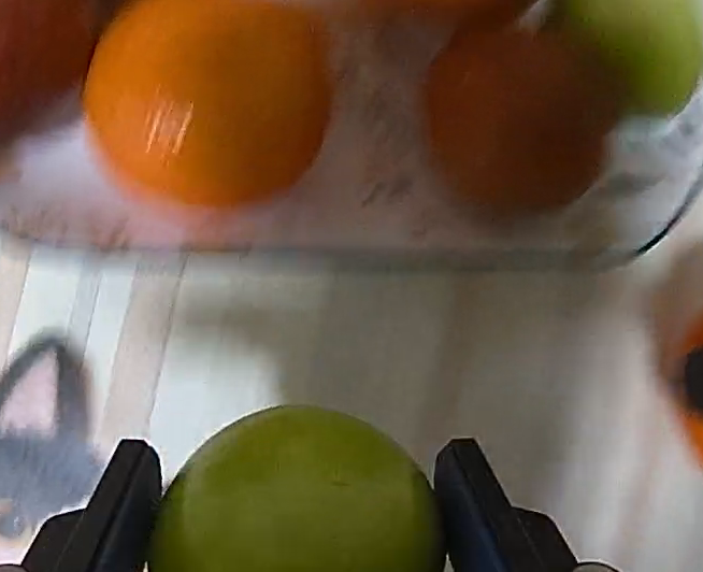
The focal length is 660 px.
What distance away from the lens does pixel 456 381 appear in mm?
209

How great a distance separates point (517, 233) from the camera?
0.634ft

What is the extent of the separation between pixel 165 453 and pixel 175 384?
2.1 cm

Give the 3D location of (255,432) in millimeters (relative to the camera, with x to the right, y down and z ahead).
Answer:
(-15, 23, 100)

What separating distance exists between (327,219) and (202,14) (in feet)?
0.225

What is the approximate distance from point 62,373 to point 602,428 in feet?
0.595

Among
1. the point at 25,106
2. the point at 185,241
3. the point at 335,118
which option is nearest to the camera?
the point at 25,106

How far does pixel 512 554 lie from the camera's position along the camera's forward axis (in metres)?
0.081

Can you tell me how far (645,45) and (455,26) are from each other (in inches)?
2.20

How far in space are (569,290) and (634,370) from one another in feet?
0.132

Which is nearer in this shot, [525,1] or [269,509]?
[269,509]

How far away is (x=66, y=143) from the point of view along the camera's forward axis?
180mm

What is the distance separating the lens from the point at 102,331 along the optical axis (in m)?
0.189

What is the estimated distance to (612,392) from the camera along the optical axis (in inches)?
8.69

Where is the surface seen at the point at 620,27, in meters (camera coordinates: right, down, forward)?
(0.077, -0.072, 0.165)

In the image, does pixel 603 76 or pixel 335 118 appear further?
pixel 335 118

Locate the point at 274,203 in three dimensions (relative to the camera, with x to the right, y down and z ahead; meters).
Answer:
(-0.022, -0.023, 0.185)

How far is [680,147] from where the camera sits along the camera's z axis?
0.210m

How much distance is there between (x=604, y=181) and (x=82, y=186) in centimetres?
16.7

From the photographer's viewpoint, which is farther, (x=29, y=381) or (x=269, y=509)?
(x=29, y=381)

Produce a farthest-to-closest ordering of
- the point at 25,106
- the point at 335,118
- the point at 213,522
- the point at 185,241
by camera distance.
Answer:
1. the point at 335,118
2. the point at 185,241
3. the point at 25,106
4. the point at 213,522

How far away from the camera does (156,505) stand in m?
0.102

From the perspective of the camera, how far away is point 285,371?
199 millimetres
